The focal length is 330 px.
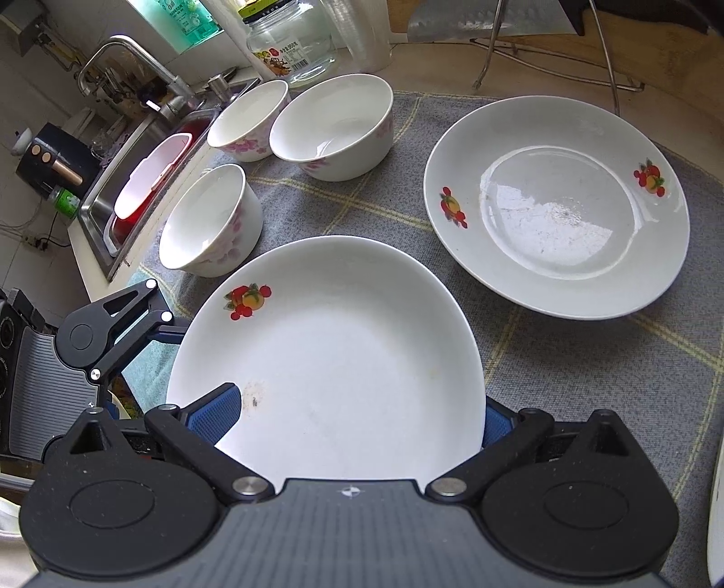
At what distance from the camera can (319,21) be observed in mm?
337

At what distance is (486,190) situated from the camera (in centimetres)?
21.0

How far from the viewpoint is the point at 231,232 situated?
10.00 inches

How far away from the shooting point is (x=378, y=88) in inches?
9.67

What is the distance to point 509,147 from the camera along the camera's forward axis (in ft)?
0.689

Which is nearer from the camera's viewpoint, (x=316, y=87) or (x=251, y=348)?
(x=251, y=348)

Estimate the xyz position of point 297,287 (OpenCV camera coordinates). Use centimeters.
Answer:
(-2.9, -0.9, 16.8)

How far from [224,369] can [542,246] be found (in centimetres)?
19.2

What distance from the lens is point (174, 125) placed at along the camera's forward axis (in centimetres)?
60.3

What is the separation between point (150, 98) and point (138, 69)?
0.372 feet

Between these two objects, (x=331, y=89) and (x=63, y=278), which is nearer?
(x=331, y=89)

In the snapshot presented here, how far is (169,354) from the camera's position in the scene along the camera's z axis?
0.283m

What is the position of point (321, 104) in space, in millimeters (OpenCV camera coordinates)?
(-33, -189, 281)

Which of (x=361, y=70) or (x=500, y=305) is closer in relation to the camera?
(x=500, y=305)

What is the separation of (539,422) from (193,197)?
1.135 ft

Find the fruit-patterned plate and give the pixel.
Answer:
(326, 353)

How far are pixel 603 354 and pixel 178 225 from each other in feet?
1.194

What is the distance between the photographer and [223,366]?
0.168 metres
